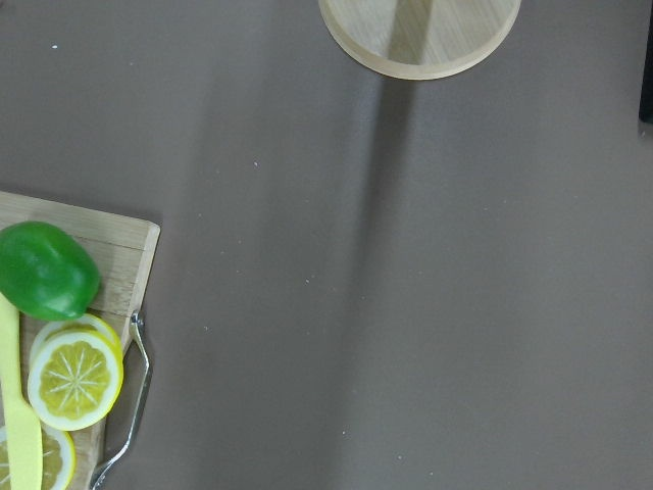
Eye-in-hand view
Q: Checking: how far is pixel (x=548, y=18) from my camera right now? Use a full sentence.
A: Seen from the camera, pixel (x=548, y=18) lies at a depth of 34.6 centimeters.
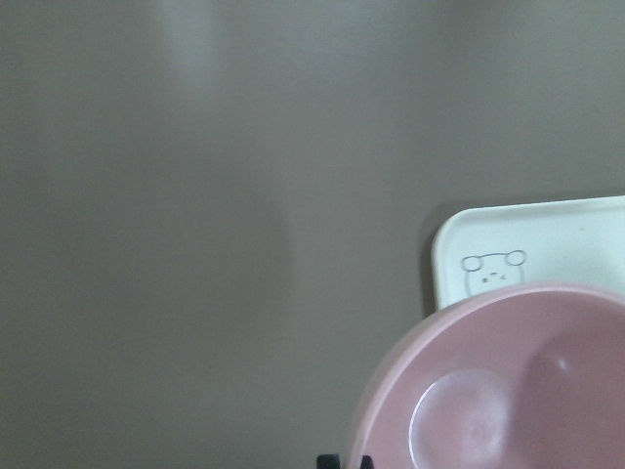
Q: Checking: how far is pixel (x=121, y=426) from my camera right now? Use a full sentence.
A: Seen from the camera, pixel (x=121, y=426) lies at a depth of 27.6 centimeters.
